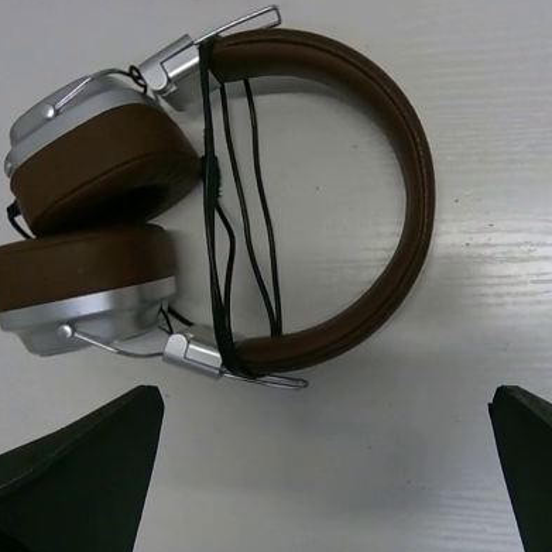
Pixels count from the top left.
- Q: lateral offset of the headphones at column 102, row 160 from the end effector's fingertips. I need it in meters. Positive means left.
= +0.084
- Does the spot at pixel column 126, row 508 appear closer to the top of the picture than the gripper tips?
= no
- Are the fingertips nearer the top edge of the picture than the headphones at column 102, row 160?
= no
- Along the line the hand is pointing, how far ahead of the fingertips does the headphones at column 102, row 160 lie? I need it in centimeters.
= 9.9
